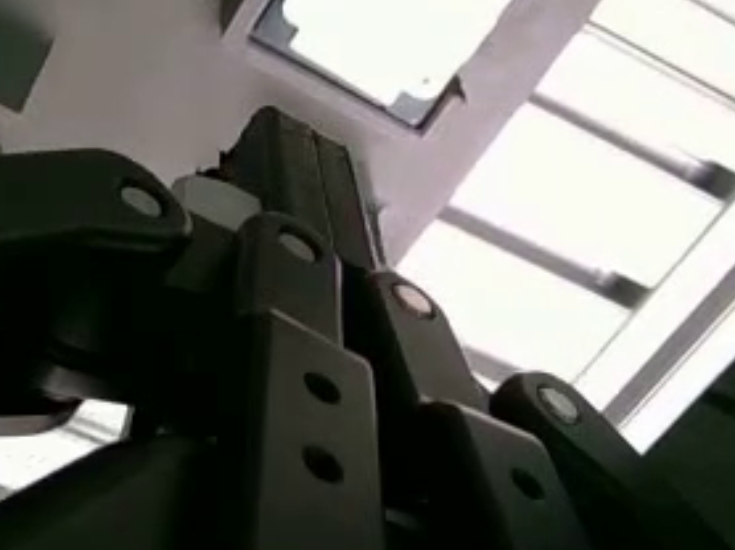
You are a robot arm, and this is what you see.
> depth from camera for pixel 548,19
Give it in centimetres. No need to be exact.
25
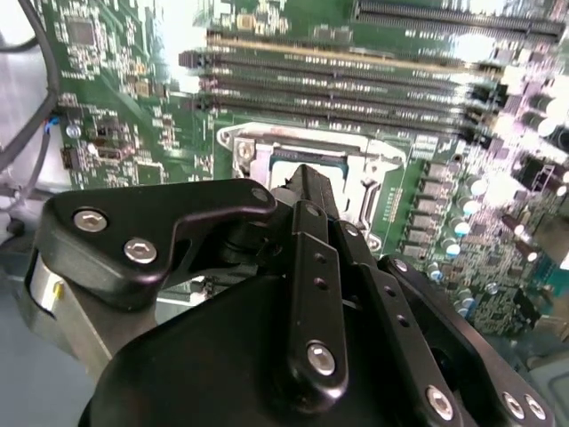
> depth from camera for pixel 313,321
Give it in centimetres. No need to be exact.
7
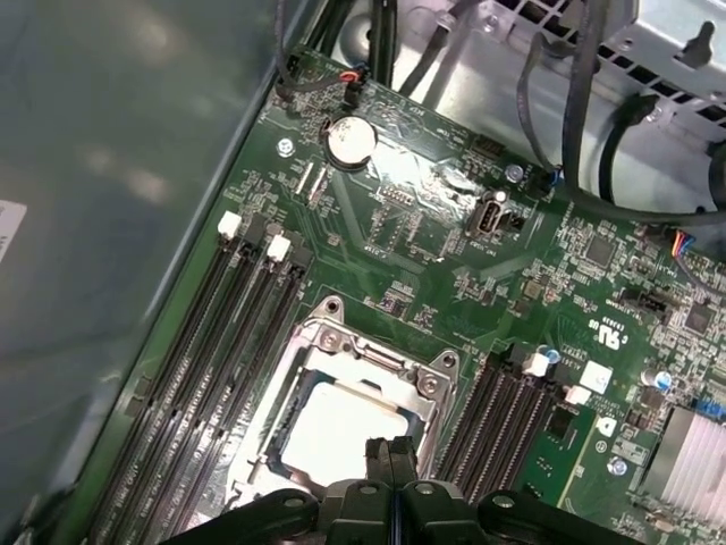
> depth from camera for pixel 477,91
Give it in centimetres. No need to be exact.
21
